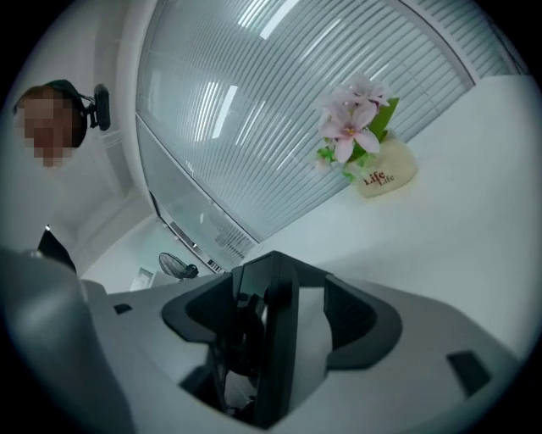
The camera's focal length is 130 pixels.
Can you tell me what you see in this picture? A tilted fisheye view shows a dark gripper over a white table with pink flowers in a pale pot marked "Life", with blinds behind it and a person wearing a black device on their head at the left.
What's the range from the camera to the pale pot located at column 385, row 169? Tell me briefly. Roughly 6.1 inches from the viewpoint.
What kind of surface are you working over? A plain white tabletop
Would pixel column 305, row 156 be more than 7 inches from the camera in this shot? Yep.
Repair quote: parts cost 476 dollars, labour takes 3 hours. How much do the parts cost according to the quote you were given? The parts cost 476 dollars.
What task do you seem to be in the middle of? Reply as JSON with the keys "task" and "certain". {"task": "possibly reaching toward a potted flower on a table", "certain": false}
